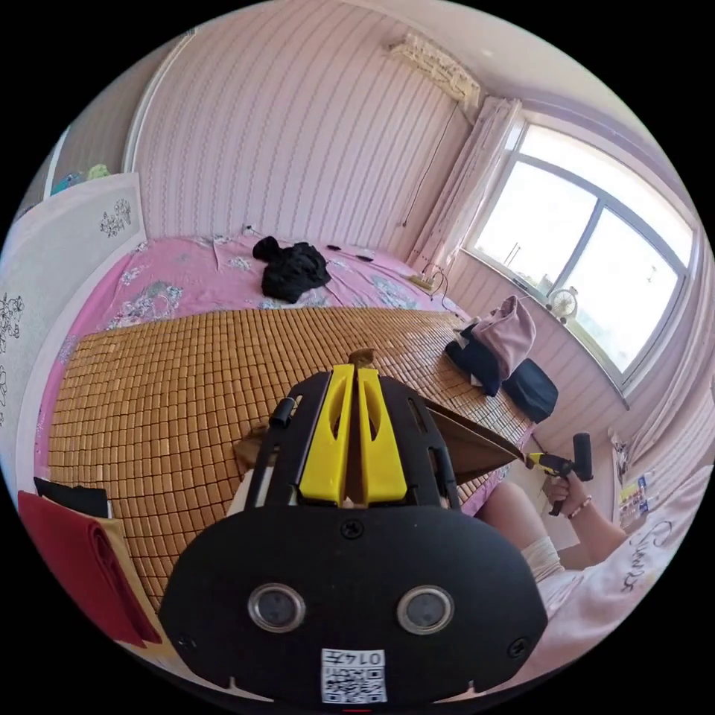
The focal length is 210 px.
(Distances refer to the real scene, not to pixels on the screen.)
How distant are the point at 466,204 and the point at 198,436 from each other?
284.6cm

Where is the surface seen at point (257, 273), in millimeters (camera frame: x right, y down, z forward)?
(-568, -491, 995)

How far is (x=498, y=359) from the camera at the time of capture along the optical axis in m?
0.81

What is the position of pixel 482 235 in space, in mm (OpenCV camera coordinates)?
(1472, -1566, 2021)

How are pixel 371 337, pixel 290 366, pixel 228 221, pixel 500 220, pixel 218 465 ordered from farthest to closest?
pixel 500 220 → pixel 228 221 → pixel 371 337 → pixel 290 366 → pixel 218 465

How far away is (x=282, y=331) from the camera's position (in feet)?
2.44

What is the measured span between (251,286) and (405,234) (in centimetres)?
209.5

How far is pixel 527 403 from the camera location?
0.88 m

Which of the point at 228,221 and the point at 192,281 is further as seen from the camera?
the point at 228,221

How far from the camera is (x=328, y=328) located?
0.85 meters

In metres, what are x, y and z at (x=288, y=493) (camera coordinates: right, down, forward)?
(-0.024, 0.042, 0.058)

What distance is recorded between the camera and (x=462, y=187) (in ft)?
5.54

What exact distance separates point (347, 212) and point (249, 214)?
920 millimetres

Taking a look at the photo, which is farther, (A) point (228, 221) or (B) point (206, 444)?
(A) point (228, 221)

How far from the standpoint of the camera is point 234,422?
0.45 metres

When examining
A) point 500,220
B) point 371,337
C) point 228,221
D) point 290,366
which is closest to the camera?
point 290,366

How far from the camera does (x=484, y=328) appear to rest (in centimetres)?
84.8

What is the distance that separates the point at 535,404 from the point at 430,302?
101.8cm

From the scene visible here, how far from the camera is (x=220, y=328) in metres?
0.64

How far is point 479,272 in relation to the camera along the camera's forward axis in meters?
2.05

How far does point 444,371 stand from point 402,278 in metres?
1.10

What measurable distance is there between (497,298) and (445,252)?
816 mm

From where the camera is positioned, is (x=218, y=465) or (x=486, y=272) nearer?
(x=218, y=465)
